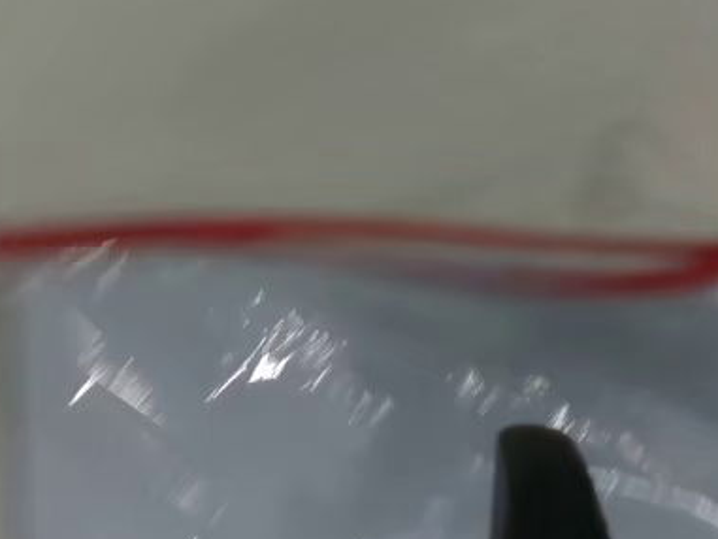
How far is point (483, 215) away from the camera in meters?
0.488

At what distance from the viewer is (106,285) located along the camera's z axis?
41.9cm

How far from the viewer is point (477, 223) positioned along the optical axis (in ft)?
1.591

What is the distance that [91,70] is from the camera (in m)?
0.453

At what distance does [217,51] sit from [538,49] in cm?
15.6

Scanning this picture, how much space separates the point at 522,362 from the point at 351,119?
4.88 inches

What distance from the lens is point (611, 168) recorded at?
0.524m

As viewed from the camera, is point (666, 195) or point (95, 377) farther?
point (666, 195)

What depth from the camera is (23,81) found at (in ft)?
1.444

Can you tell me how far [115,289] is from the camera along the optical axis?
419 millimetres

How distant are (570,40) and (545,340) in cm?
15.9

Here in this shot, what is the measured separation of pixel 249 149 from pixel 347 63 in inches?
2.62

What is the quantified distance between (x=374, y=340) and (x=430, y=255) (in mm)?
47

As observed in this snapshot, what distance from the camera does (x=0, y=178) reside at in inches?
16.59

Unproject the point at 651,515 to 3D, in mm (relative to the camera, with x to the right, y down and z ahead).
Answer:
(112, 95, 452)

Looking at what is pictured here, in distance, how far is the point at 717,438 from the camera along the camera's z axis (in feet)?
1.571

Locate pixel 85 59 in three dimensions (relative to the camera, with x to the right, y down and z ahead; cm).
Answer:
(-10.8, -8.3, 45.4)

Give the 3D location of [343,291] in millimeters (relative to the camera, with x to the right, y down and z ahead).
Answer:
(-6, 9, 451)

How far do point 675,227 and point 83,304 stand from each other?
26.6cm
